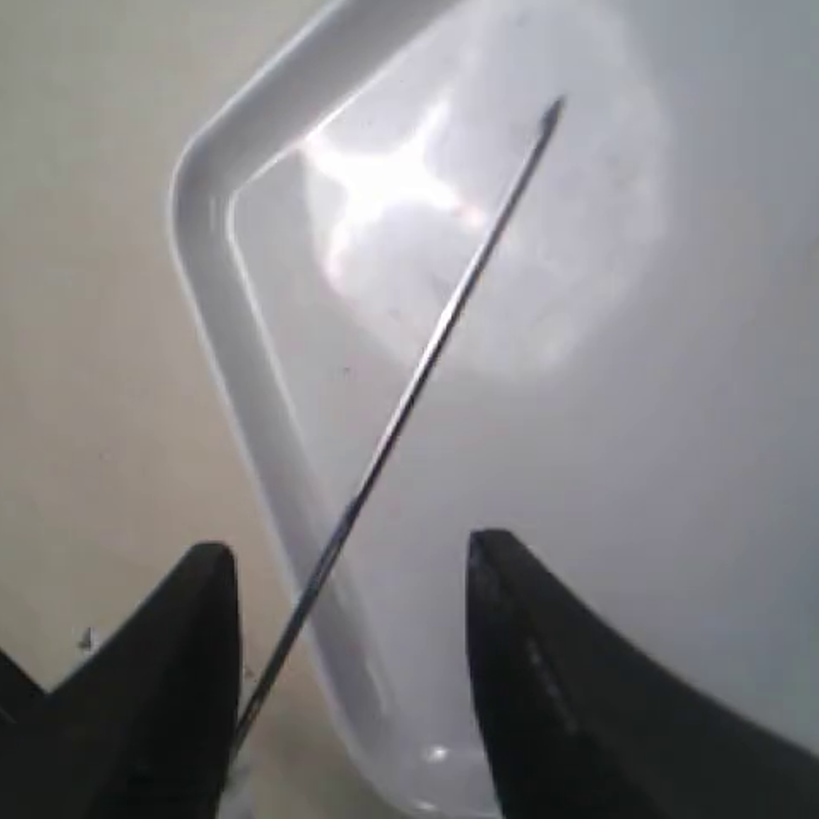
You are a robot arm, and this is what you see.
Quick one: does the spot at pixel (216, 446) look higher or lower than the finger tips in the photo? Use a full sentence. The spot at pixel (216, 446) is higher in the photo.
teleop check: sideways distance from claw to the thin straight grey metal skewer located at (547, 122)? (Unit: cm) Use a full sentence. Laterally, the thin straight grey metal skewer located at (547, 122) lies away from the gripper tips by 4.1 centimetres right.
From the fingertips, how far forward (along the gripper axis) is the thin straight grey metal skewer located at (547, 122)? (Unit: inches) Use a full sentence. Along the tool axis, the thin straight grey metal skewer located at (547, 122) sits beyond the tool tip by 3.1 inches.
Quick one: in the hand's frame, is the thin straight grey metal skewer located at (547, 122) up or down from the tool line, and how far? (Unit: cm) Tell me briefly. You'd move 6.2 centimetres up.
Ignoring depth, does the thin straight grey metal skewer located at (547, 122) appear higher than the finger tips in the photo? Yes.
